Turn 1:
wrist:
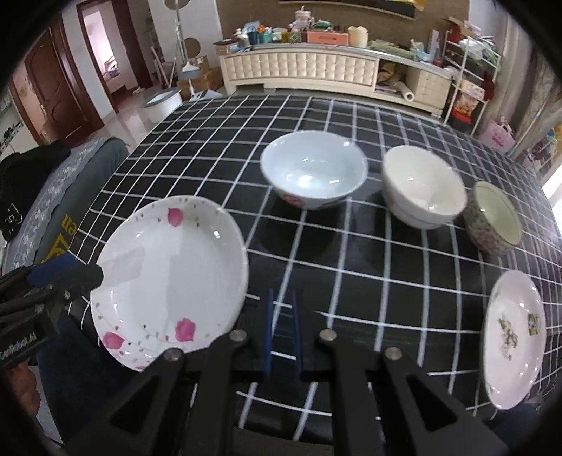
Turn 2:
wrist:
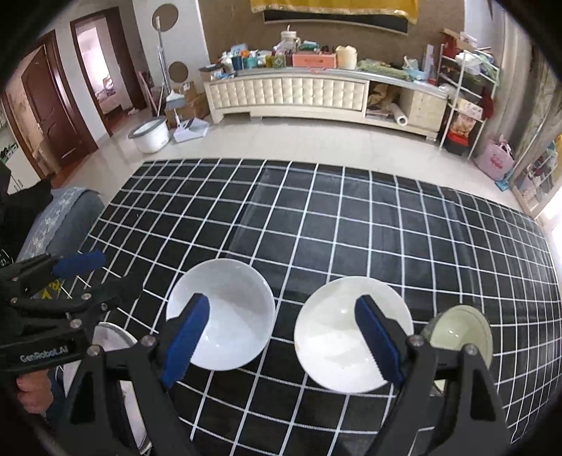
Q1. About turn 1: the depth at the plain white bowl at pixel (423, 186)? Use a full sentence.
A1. The depth at the plain white bowl at pixel (423, 186) is 235 mm.

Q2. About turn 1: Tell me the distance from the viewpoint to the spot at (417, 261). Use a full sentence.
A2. From where the picture was taken, the spot at (417, 261) is about 206 mm away.

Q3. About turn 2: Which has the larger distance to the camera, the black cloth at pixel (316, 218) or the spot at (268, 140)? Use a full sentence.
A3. Seen from the camera, of the black cloth at pixel (316, 218) and the spot at (268, 140) the further one is the spot at (268, 140).

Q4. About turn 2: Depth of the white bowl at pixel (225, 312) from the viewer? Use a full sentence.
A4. From the lens, the white bowl at pixel (225, 312) is about 227 mm away.

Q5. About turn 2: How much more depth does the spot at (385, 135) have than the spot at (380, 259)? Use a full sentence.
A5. Along the viewing axis, the spot at (385, 135) lies beyond the spot at (380, 259) by 969 mm.

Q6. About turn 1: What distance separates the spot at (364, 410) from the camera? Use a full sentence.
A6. The distance from the camera to the spot at (364, 410) is 40 mm.

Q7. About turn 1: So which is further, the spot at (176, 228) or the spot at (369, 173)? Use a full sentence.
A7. Of the spot at (176, 228) and the spot at (369, 173), the more distant from the viewpoint is the spot at (369, 173).

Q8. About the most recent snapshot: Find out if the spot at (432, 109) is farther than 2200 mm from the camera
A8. no

